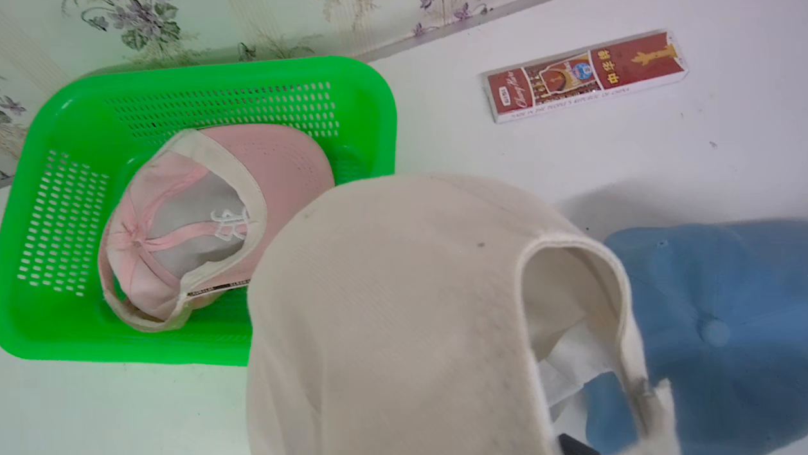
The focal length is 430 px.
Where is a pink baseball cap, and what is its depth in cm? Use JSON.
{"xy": [225, 183], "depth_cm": 47.0}
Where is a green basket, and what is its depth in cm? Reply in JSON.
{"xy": [101, 126], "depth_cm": 47.7}
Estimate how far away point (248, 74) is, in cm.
41.8
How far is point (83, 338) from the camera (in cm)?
39.0
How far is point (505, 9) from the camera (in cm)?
52.1
